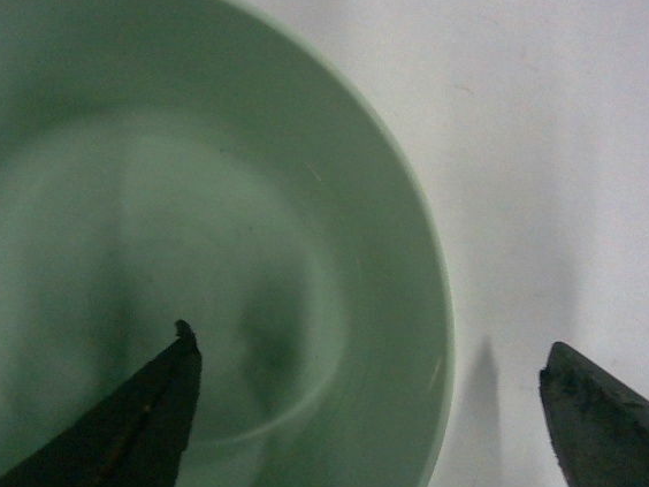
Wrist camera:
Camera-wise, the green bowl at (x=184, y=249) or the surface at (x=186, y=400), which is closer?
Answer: The surface at (x=186, y=400).
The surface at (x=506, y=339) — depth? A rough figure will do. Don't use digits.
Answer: One hundred fifteen millimetres.
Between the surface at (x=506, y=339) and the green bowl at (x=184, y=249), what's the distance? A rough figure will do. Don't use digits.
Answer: Eighty-four millimetres.
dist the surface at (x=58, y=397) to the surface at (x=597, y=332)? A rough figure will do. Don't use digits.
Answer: One hundred thirty-six millimetres.
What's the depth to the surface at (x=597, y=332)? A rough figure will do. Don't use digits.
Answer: One hundred seventeen millimetres.
